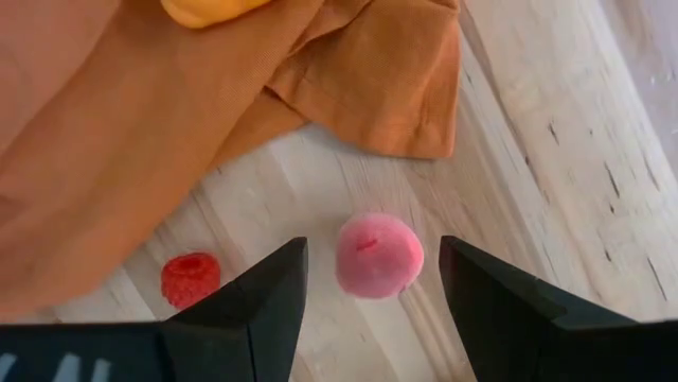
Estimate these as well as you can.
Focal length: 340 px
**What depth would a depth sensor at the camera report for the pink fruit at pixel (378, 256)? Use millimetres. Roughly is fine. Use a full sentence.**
The depth at the pink fruit at pixel (378, 256) is 114 millimeters.

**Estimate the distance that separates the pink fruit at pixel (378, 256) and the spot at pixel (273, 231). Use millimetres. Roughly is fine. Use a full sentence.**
A straight line from the pink fruit at pixel (378, 256) to the spot at pixel (273, 231) would be 54 millimeters long.

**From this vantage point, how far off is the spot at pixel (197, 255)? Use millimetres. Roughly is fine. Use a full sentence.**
The camera is separated from the spot at pixel (197, 255) by 142 millimeters.

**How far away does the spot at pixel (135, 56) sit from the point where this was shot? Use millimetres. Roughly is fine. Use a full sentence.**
The distance from the camera to the spot at pixel (135, 56) is 135 millimeters.

